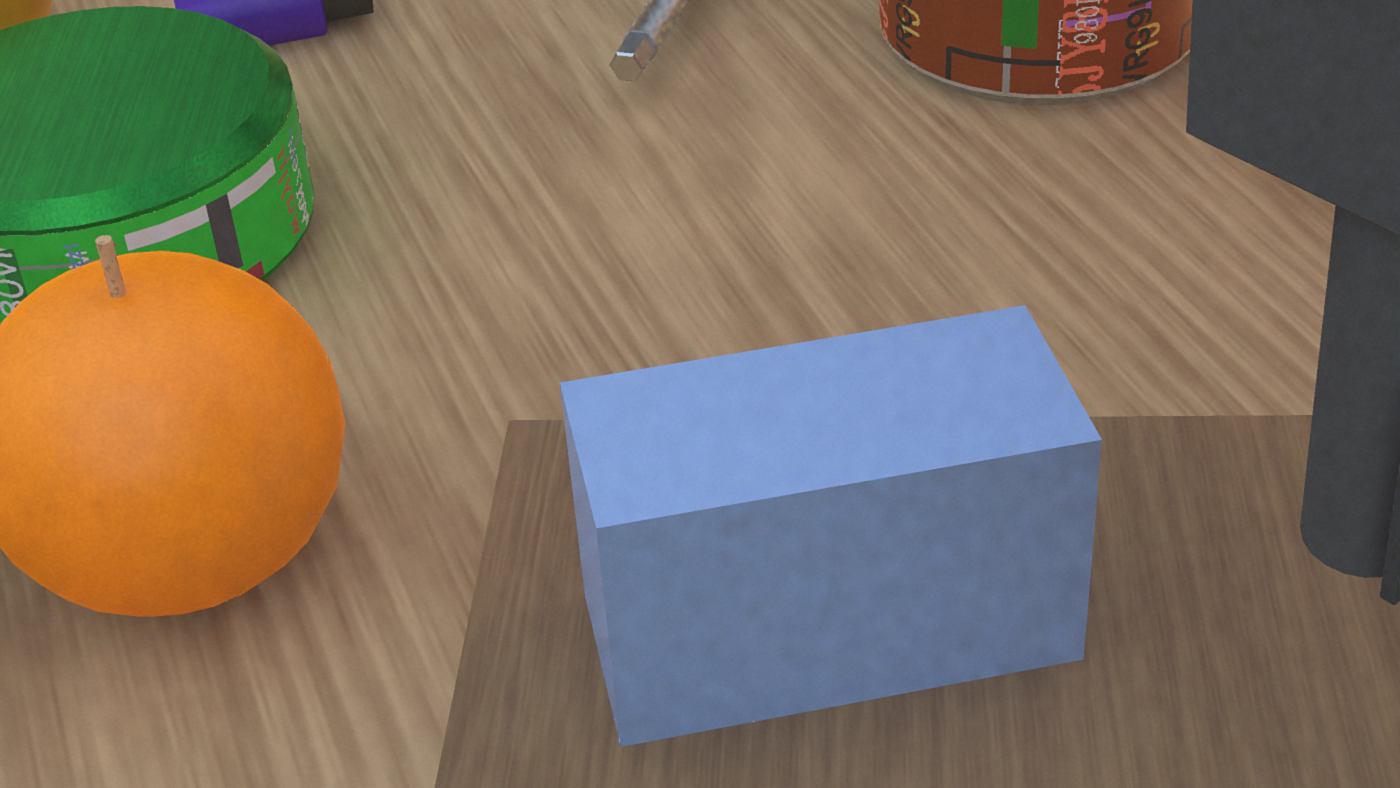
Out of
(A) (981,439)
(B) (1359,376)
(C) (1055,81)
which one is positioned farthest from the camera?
(C) (1055,81)

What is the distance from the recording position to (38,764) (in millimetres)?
328

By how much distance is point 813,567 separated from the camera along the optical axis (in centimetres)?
30.8

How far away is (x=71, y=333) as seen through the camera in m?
0.323

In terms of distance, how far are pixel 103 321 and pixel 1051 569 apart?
0.150 metres

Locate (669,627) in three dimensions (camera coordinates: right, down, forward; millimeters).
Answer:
(-4, 34, 310)

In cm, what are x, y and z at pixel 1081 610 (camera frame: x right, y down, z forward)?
(5.9, 3.4, 32.6)

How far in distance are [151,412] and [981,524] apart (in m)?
0.125

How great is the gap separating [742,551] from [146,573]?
94 millimetres

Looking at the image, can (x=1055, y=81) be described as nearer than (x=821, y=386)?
No

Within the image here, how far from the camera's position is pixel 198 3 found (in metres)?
0.497

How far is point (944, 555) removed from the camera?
312 millimetres

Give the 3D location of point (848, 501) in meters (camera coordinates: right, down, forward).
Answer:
(0.021, 0.015, 0.302)

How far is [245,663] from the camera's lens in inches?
13.49

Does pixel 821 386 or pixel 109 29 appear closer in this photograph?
pixel 821 386

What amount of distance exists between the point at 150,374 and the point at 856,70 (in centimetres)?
21.7

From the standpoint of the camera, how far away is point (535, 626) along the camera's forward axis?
1.132 ft

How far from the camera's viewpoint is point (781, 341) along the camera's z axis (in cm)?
40.4

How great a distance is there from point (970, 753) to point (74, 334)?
5.95 inches

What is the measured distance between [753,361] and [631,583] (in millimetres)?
43

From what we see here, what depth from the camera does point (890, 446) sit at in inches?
12.05

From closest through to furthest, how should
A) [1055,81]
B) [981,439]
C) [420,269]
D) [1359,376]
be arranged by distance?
[1359,376] → [981,439] → [420,269] → [1055,81]

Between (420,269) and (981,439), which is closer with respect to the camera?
(981,439)
